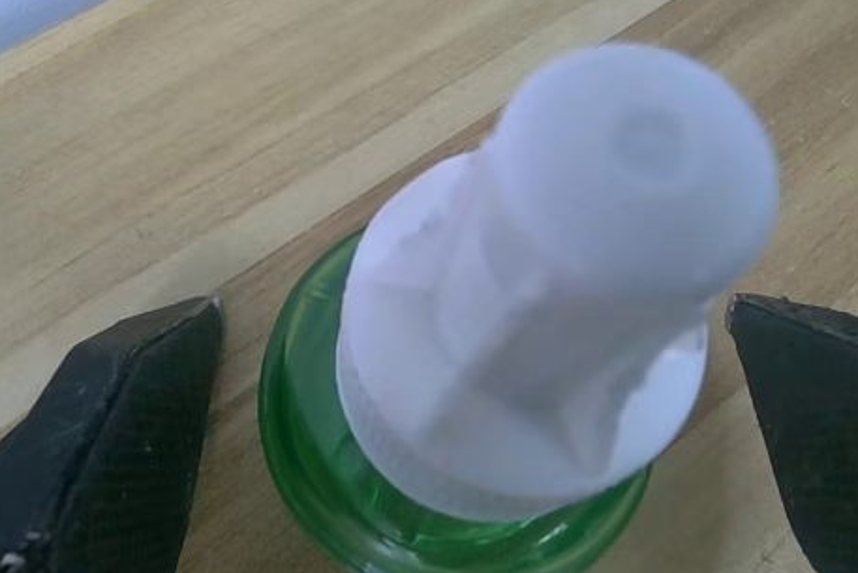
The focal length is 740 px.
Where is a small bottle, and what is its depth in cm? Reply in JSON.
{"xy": [483, 367], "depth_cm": 5.9}
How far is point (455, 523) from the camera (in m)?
0.076
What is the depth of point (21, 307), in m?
0.117
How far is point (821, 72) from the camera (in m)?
0.153
